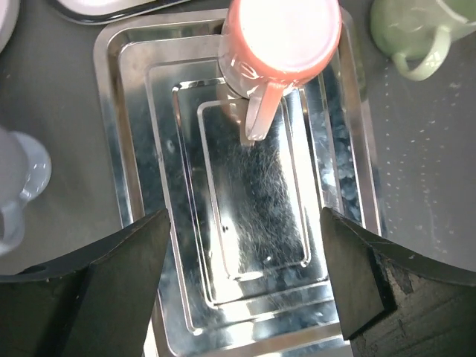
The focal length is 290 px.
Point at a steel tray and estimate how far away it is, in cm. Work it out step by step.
Pixel: (245, 290)
Edge pixels: (118, 203), (374, 162)
Size in the image = √((374 - 118)² + (203 - 162)²) = 259 px
True size ≈ 26.0 cm
Depth = focal length · true size / size in the image = 290 · 26.0 / 259 = 29.1 cm
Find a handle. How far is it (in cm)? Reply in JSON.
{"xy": [265, 100], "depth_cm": 22.1}
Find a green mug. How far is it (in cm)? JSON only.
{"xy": [410, 30], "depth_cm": 25.6}
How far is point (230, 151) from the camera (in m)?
0.288
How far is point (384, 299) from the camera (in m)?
0.079
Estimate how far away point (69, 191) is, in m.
0.267
